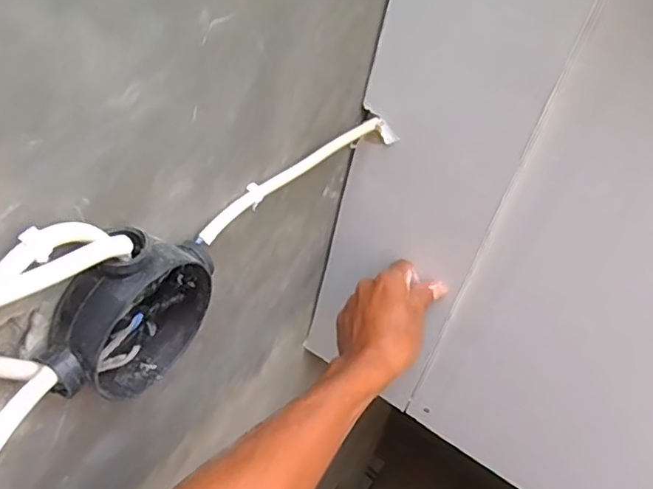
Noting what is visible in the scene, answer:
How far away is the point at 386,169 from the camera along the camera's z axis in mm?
512

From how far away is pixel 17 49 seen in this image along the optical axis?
19.9 cm

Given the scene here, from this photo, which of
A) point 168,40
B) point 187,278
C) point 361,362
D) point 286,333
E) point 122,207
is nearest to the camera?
point 168,40

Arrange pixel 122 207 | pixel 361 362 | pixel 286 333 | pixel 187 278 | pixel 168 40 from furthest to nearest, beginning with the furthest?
pixel 286 333 → pixel 361 362 → pixel 187 278 → pixel 122 207 → pixel 168 40

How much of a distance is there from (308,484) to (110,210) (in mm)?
239

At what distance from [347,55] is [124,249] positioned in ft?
0.744

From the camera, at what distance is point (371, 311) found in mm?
506

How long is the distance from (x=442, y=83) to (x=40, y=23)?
1.040 ft

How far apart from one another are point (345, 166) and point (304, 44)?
0.606 feet

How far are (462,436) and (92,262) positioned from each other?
20.79 inches

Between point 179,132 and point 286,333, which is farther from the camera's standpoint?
point 286,333

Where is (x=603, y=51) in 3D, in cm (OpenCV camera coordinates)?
(17.0, -11.8, 36.5)

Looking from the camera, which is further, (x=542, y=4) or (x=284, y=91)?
(x=542, y=4)

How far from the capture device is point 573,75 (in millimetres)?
378

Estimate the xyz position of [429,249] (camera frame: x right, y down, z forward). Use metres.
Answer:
(0.094, 0.005, 0.543)

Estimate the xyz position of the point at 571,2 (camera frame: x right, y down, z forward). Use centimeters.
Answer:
(17.0, -16.8, 41.1)

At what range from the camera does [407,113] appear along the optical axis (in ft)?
1.557

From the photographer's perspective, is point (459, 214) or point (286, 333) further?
point (286, 333)

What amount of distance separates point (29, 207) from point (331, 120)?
0.261m

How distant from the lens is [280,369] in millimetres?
693

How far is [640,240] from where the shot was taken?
0.443 m

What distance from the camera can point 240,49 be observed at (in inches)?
12.05

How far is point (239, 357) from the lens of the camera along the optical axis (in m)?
0.561
